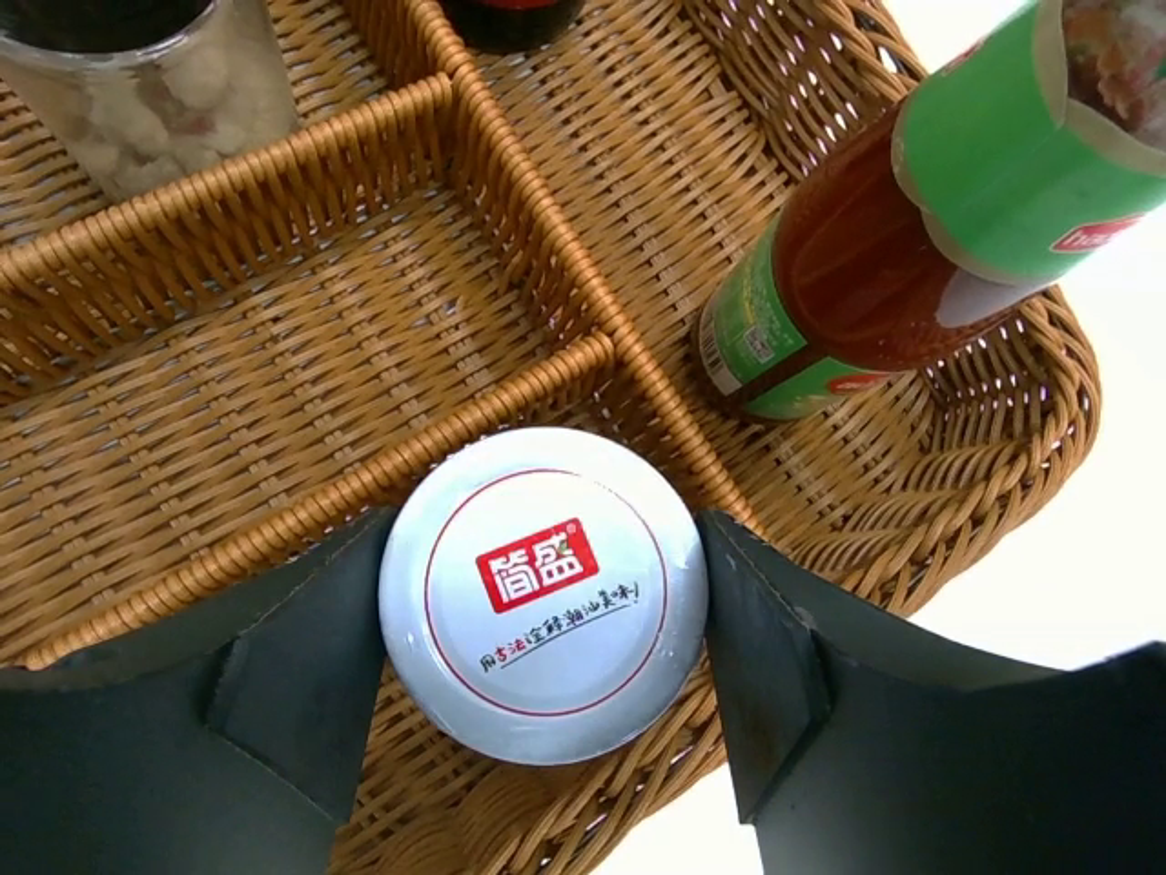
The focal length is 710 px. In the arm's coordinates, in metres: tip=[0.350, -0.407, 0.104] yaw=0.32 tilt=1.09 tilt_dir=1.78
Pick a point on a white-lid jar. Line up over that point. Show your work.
White-lid jar: pixel (543, 584)
Going straight down, the gripper lands at: (546, 526)
Error right in the picture ≈ -0.004 m
Error up in the picture ≈ -0.012 m
Picture right, in the arm's axes = (cos(yaw), sin(yaw)) = (cos(0.32), sin(0.32)) = (0.949, 0.315)
Picture up, in the arm's axes = (-sin(yaw), cos(yaw)) = (-0.315, 0.949)
Move = error right × picture right + error up × picture up = -0.004 × (0.949, 0.315) + (-0.012) × (-0.315, 0.949) = (0.000, -0.013) m
Target = tip + move = (0.350, -0.407) + (0.000, -0.013) = (0.350, -0.420) m
Length of the move = √(0.000² + (-0.013)²) = 0.013 m
Lined up before the move (within 0.02 m)? 0.013 < 0.02, so yes
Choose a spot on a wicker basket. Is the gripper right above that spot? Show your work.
Wicker basket: pixel (245, 350)
Going straight down, the gripper lands at: (546, 526)
Error right in the picture ≈ -0.081 m
Error up in the picture ≈ 0.061 m
Picture right, in the arm's axes = (cos(yaw), sin(yaw)) = (cos(0.32), sin(0.32)) = (0.949, 0.315)
Picture up, in the arm's axes = (-sin(yaw), cos(yaw)) = (-0.315, 0.949)
Move = error right × picture right + error up × picture up = -0.081 × (0.949, 0.315) + 0.061 × (-0.315, 0.949) = (-0.096, 0.032) m
Target = tip + move = (0.350, -0.407) + (-0.096, 0.032) = (0.254, -0.375) m
Length of the move = √((-0.096)² + 0.032²) = 0.101 m
Lined up (within 0.02 m)? 0.101 ≥ 0.02, so no
